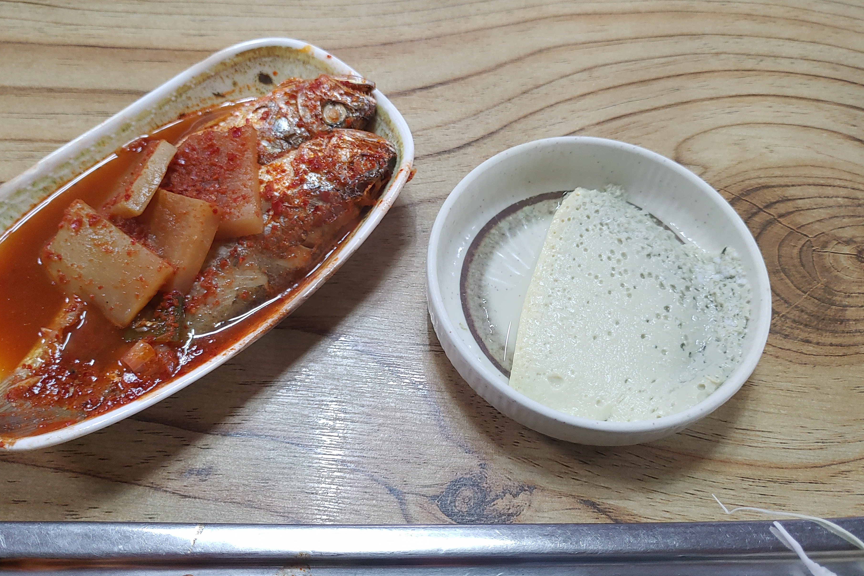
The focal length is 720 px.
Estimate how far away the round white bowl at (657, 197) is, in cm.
26.5
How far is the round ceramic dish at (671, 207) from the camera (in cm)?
26.5
